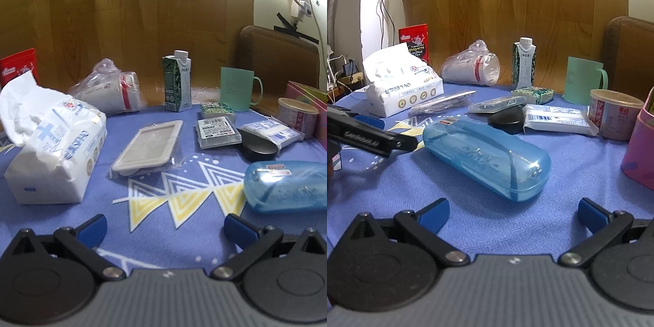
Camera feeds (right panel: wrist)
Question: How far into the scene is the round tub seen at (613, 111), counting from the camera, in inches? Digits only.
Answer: 8.6

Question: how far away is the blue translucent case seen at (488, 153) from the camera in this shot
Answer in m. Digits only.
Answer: 0.147

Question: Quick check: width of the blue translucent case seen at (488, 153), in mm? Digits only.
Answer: 49

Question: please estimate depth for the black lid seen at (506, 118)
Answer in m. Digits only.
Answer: 0.249

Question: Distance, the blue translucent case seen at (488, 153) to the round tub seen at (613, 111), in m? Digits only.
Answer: 0.173

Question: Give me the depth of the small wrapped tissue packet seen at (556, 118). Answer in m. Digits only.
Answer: 0.248

